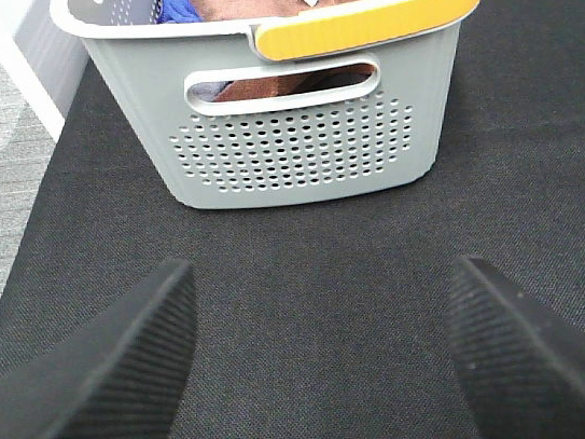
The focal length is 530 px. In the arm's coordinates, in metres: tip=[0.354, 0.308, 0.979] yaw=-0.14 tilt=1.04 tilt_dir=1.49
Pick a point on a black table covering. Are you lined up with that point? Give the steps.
Black table covering: at (548, 136)
Where the gripper would land, going straight down: below the picture
Error right in the picture ≈ 0.183 m
Error up in the picture ≈ 0.254 m
Picture right, in the arm's axes = (cos(yaw), sin(yaw)) = (cos(-0.14), sin(-0.14)) = (0.990, -0.140)
Picture up, in the arm's axes = (-sin(yaw), cos(yaw)) = (0.140, 0.990)
Move = error right × picture right + error up × picture up = 0.183 × (0.990, -0.140) + 0.254 × (0.140, 0.990) = (0.217, 0.226) m
New position = tip + move = (0.354, 0.308) + (0.217, 0.226) = (0.571, 0.534) m
Length of the move = √(0.217² + 0.226²) = 0.313 m
Lined up (within 0.02 m)? 0.313 ≥ 0.02, so no
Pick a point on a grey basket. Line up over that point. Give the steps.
Grey basket: at (300, 158)
Where the gripper would land, going straight down: below the picture
Error right in the picture ≈ -0.027 m
Error up in the picture ≈ 0.191 m
Picture right, in the arm's axes = (cos(yaw), sin(yaw)) = (cos(-0.14), sin(-0.14)) = (0.990, -0.140)
Picture up, in the arm's axes = (-sin(yaw), cos(yaw)) = (0.140, 0.990)
Move = error right × picture right + error up × picture up = -0.027 × (0.990, -0.140) + 0.191 × (0.140, 0.990) = (0.000, 0.193) m
New position = tip + move = (0.354, 0.308) + (0.000, 0.193) = (0.354, 0.501) m
Length of the move = √(0.000² + 0.193²) = 0.193 m
Lined up before moving (within 0.02 m)? 0.193 ≥ 0.02, so no
